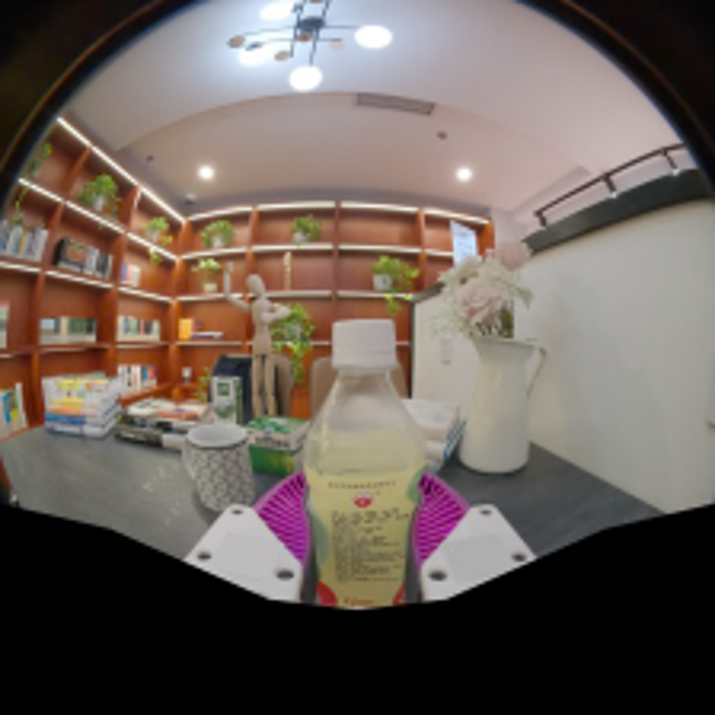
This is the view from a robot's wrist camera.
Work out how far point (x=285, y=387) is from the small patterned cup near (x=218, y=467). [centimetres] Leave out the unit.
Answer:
97.4
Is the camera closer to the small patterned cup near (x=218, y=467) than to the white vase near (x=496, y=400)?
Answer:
Yep.
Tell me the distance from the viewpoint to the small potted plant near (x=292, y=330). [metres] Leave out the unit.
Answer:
2.390
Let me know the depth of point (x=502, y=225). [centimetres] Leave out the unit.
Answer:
244.8
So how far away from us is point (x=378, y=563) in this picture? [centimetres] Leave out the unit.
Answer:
11.0
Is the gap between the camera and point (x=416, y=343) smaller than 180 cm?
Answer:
Yep.
